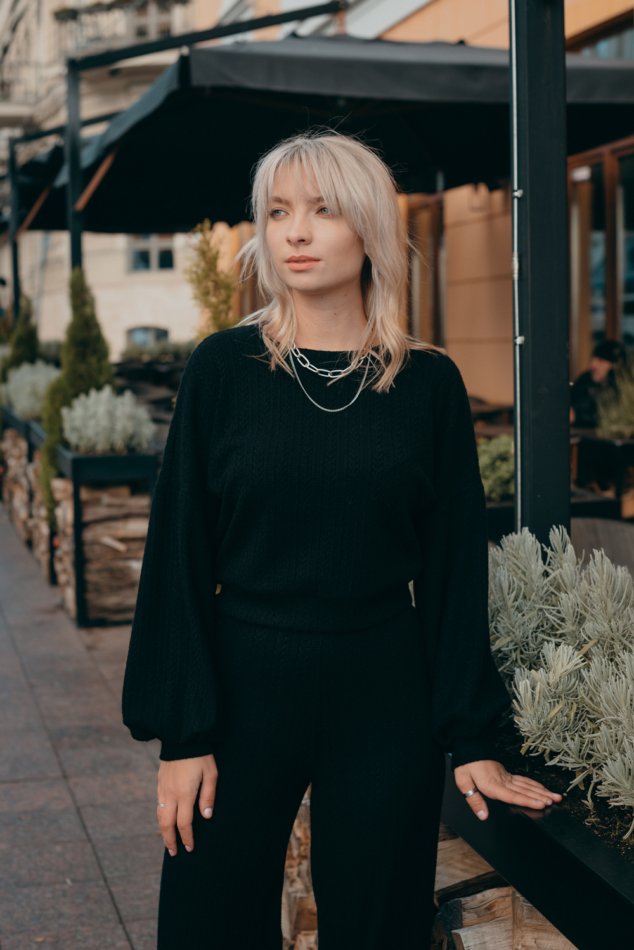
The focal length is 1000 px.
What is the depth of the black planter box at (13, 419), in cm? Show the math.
Edges: (3, 403), (28, 440)
Physical span: about 43.4 cm
Span in pixels = sqrt((28 - 3)^2 + (440 - 403)^2) = 45 px
Distance from the camera = focal length * physical span / span in pixels = 1000 * 43.4 / 45 = 964.4 cm
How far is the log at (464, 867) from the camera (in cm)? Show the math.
Edges: (434, 890), (493, 869)
Physical span: about 13.4 cm
Span in pixels = sqrt((493 - 434)^2 + (890 - 869)^2) = 63 px
Distance from the camera = focal length * physical span / span in pixels = 1000 * 13.4 / 63 = 212.7 cm
